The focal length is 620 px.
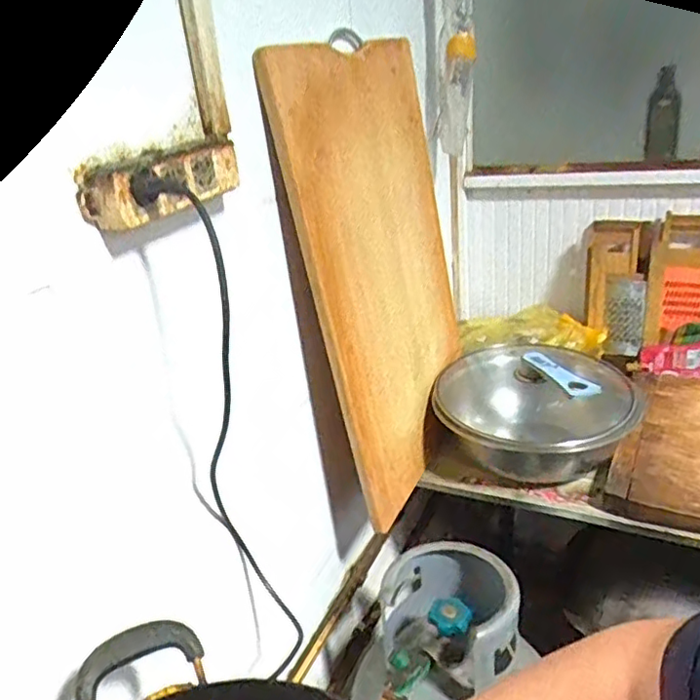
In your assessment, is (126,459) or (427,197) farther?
(427,197)

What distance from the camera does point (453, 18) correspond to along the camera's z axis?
1.16 m

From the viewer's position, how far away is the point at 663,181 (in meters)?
1.37

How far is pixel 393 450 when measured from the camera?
1.01 m

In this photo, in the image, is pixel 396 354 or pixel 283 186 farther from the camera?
pixel 396 354

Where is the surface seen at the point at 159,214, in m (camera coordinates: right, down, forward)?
(-0.174, -0.123, 0.564)

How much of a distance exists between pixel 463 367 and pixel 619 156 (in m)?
0.60

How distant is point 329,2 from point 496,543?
132.3 cm

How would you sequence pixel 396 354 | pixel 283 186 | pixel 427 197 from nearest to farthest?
1. pixel 283 186
2. pixel 396 354
3. pixel 427 197

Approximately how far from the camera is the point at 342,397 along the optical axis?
2.939ft

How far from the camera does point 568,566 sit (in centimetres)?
155.9

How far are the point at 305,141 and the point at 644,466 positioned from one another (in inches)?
28.88

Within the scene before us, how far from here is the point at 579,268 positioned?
1542 millimetres

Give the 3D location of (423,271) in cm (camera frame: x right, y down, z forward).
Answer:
(13.5, -14.4, 113.6)

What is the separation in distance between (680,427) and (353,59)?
0.85 metres

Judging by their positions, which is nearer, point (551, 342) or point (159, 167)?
point (159, 167)

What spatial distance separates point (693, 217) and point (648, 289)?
7.33 inches

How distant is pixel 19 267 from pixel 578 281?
1.33 m

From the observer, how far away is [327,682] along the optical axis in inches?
42.07

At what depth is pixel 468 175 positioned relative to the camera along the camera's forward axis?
142.6 cm

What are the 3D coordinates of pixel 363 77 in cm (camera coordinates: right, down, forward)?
(1.9, -40.2, 91.4)

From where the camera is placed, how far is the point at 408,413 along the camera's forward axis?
1.09 m

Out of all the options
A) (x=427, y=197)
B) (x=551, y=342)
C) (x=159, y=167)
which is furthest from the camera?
(x=551, y=342)
